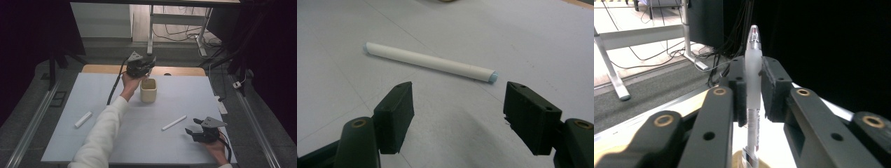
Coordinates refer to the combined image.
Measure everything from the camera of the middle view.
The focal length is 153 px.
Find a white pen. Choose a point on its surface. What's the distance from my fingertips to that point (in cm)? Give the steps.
Where the fingertips would meet: at (457, 92), depth ≈ 11.2 cm
White pen: at (430, 62), depth ≈ 15.9 cm
Forward = object depth − fingertip depth = 15.9 − 11.2 = 4.7 cm
Right of the fingertips ≈ -2.4 cm
Down from the fingertips ≈ -2.9 cm
Distance = √(forward² + right² + down²) = √(4.7² + (-2.4)² + (-2.9)²) = 6.0 cm
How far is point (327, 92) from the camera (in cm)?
14.0
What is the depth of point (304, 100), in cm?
13.3
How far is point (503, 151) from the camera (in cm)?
11.6
